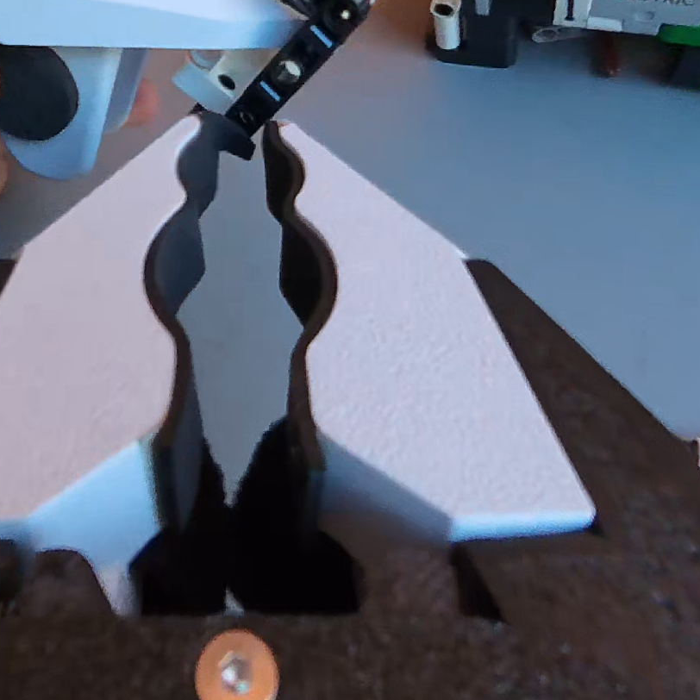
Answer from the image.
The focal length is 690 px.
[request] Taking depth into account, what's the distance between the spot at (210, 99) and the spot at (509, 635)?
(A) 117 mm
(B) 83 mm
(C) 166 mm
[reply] (A) 117 mm
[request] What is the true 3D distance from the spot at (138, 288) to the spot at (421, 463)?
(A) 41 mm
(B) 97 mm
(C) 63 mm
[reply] (A) 41 mm
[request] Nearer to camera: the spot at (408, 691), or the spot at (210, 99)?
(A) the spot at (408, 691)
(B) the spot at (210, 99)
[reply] (A) the spot at (408, 691)
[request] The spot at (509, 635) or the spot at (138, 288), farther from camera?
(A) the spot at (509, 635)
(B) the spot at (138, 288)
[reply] (B) the spot at (138, 288)
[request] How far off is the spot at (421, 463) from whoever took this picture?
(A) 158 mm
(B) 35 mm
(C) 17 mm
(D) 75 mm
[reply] (D) 75 mm
